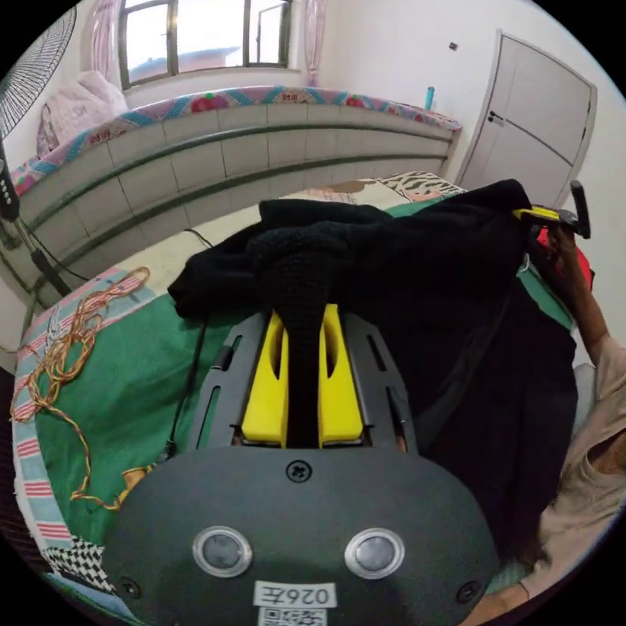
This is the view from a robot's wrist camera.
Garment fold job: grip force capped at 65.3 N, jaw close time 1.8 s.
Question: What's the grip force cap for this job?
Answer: The grip force is capped at 65.3 N.

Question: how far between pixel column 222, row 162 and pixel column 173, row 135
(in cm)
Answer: 28.0 centimetres

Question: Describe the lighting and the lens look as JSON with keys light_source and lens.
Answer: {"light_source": "daylight from window", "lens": "fisheye"}

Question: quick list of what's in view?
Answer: Gripper, black garment, bed, tangled cord, fan, window, door, person's arm

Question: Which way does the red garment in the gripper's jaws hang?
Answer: The garment in the gripper's jaws is black, not red.

